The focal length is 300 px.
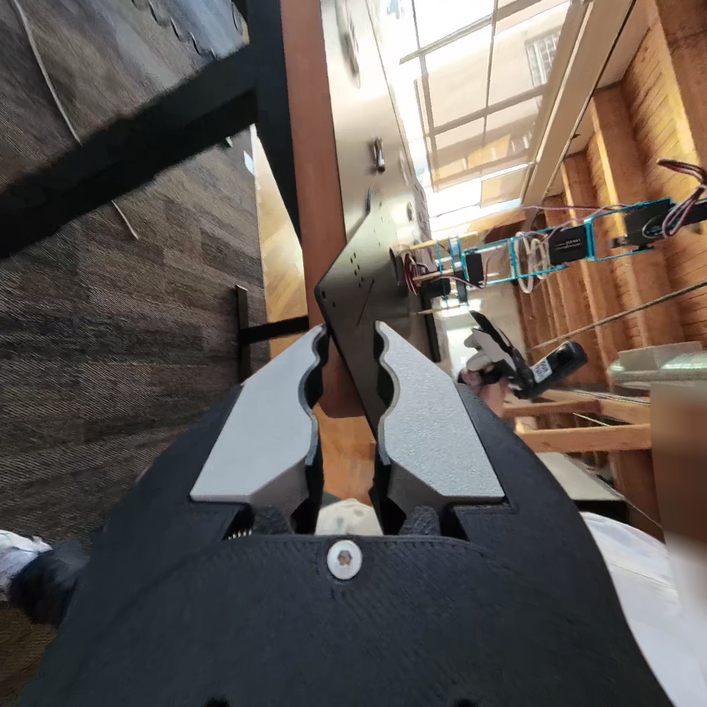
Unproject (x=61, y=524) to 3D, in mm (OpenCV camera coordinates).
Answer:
(-810, 475, 823)

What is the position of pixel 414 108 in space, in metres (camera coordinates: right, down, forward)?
(0.832, -3.367, 4.076)

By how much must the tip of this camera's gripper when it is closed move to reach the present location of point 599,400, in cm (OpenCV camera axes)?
(369.8, 71.5, 430.9)

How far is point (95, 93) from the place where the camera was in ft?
3.579

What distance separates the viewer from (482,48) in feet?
11.236

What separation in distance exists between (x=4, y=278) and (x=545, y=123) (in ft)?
20.021

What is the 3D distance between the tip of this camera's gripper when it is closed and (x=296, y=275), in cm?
225.6

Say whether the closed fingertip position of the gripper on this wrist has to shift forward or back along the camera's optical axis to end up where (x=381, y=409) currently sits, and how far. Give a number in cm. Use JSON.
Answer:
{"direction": "forward", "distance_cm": 4.0}

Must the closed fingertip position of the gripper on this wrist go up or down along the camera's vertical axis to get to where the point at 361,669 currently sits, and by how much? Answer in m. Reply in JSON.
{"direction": "down", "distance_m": 0.056}

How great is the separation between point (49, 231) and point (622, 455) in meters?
6.280

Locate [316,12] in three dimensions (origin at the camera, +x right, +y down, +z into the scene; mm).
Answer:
(-25, -236, 205)

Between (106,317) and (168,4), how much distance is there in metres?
1.698

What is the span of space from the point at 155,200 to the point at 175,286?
371mm

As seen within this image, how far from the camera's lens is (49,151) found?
0.931 metres

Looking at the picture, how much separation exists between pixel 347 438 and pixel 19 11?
8.614 feet

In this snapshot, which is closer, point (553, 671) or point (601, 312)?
point (553, 671)

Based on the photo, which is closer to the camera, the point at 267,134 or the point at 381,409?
the point at 381,409

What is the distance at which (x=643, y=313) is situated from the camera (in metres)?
3.474

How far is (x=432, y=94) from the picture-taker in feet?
12.843

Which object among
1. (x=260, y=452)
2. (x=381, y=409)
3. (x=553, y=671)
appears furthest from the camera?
(x=381, y=409)

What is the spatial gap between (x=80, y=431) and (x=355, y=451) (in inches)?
82.55

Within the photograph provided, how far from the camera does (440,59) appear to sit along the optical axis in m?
3.502

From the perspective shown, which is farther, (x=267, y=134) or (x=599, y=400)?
(x=599, y=400)

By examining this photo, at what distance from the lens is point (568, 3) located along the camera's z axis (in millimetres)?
3020

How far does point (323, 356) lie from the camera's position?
0.128 metres

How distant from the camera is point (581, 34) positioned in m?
3.128

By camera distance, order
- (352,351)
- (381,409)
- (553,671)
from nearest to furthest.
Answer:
(553,671), (352,351), (381,409)
